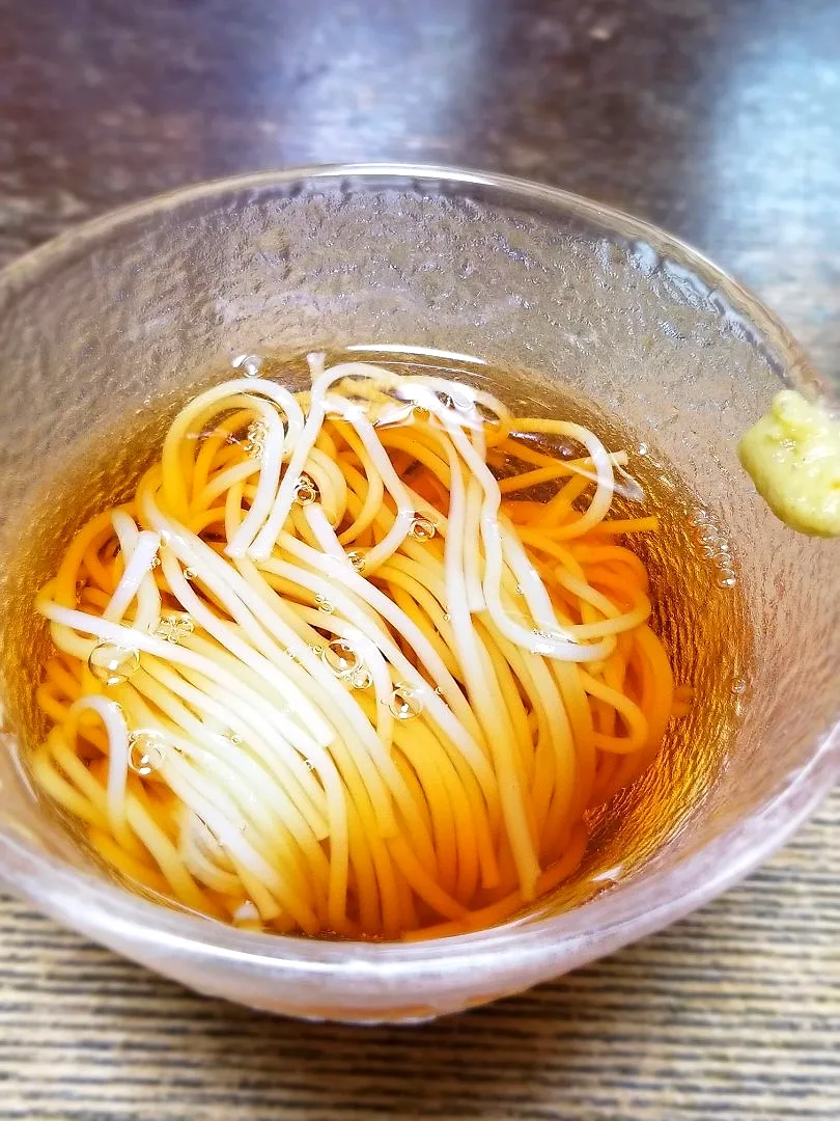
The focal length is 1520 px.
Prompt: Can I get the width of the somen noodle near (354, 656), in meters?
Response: It's about 0.080m across.

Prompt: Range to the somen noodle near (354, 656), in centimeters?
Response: It's roughly 19.2cm from the lens.

